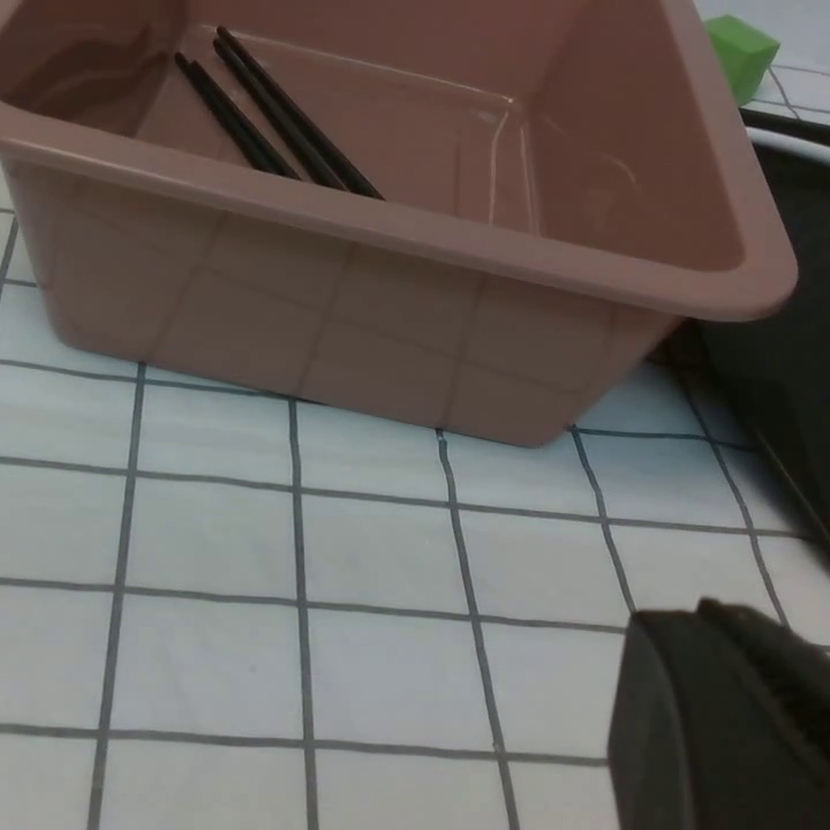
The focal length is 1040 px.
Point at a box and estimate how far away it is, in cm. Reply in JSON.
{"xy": [356, 312], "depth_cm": 28.1}
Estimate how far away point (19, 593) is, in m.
0.256
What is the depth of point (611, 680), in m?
0.272
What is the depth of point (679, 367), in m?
0.375
